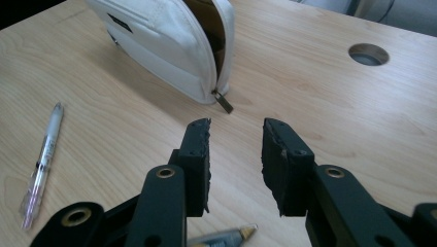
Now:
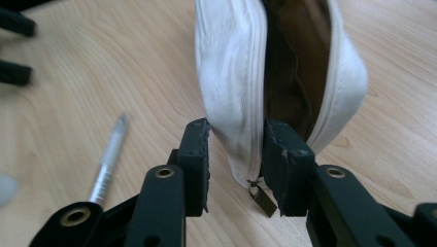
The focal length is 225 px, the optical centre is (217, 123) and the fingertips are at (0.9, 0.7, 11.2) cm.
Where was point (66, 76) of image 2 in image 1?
[4, 91]
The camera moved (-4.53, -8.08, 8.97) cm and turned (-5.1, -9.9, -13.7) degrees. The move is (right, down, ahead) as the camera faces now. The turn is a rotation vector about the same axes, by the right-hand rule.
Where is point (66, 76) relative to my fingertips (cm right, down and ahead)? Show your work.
Match in image 1: (4, 91)
Lens distortion: small
Corrected for the turn = (4, 91) rotated by (5.1, 9.9, 13.7) degrees = (77, 35)
Shift in y = 35 - 76 = -41 px
Pixels from centre = 35 - 123 = -88 px
Depth = (focal length * move down - pixels from centre * move ahead) / shift = (225 * (-8.08) - (-88) * 8.97) / (-41) = (-1818 - (-789.36)) / (-41) = -1028.64 / (-41) = 25.1 cm
Right of the camera: about -17.1 cm
Down from the camera: about -5.3 cm
From the fingertips = (right, down, depth) - fingertips = (-17.1, -5.3, 25.1) - (0.9, 0.7, 11.2) = (-18.0, -6.0, 13.9) cm
Would the fingertips close on that exact spot? no
